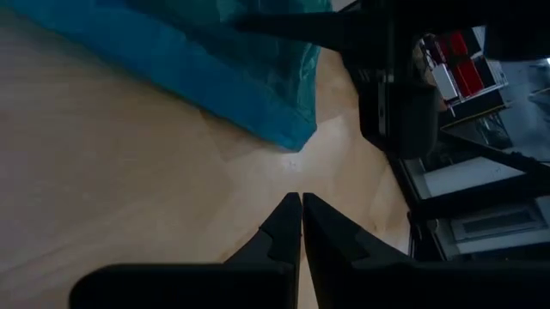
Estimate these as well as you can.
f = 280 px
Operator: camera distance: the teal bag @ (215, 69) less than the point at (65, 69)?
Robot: No
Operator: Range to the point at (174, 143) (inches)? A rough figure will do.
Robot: 6 inches
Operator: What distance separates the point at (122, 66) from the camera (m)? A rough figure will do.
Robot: 0.14 meters
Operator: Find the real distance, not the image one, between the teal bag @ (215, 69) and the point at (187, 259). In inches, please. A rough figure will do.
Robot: 4 inches
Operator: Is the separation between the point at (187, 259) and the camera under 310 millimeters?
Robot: Yes
